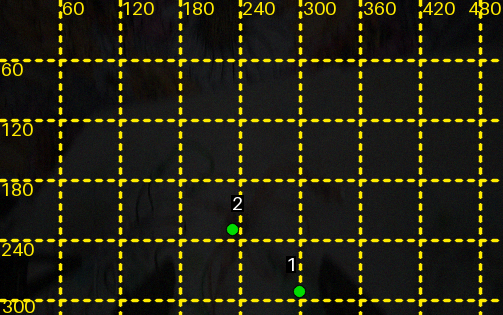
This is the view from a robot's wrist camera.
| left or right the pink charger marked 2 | left |
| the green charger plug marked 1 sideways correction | right: 64 mm |
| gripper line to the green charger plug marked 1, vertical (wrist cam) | down: 128 mm |
